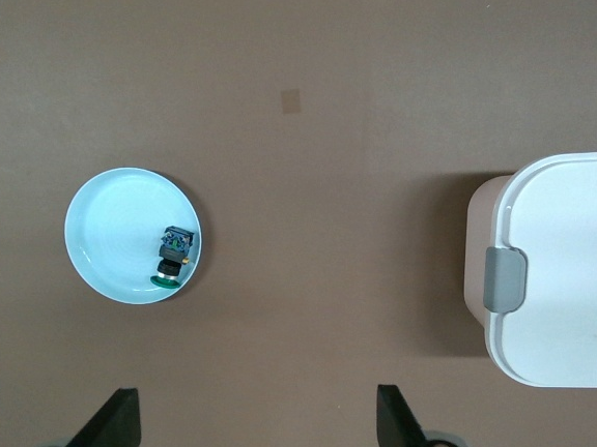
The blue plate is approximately 0.185 m in width.
